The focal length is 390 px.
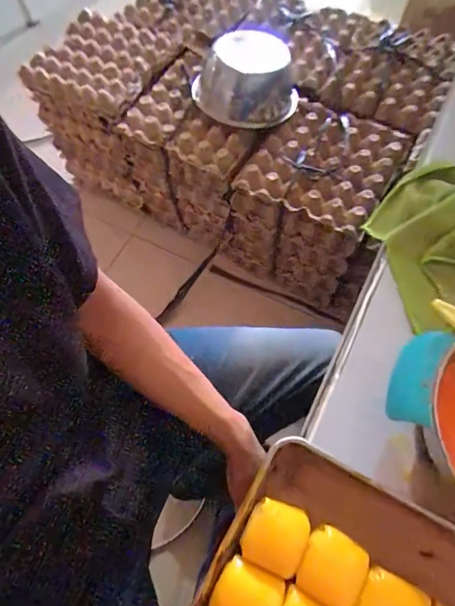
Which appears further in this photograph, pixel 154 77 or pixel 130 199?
pixel 130 199

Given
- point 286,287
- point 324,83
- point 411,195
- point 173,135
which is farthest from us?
point 286,287

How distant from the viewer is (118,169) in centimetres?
104.2

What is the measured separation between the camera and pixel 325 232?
2.718 feet

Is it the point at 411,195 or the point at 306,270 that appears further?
the point at 306,270

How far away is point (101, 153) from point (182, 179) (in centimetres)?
26.4

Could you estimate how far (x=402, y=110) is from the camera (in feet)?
2.93

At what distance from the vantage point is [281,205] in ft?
2.71

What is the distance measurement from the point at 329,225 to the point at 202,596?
2.187 feet

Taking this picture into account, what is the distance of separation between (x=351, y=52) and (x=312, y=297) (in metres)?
0.57

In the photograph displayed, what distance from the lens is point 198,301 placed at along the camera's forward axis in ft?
4.21

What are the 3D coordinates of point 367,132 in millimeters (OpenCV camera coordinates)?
(309, -377, 868)

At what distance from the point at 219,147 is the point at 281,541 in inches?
29.21

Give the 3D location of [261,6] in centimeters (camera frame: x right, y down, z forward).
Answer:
(8.4, -72.1, 95.5)

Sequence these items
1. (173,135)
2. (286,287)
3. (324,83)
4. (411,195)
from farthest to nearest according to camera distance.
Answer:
(286,287), (324,83), (173,135), (411,195)

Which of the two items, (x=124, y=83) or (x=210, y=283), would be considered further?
(x=210, y=283)

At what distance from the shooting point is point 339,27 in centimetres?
93.3

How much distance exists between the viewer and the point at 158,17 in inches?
36.66

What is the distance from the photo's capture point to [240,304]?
1.21 metres

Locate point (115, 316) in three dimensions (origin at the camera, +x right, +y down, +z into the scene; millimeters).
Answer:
(-114, 13, 400)

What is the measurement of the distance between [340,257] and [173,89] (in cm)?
52.3

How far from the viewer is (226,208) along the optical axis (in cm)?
91.7

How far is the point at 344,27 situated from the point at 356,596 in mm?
1150
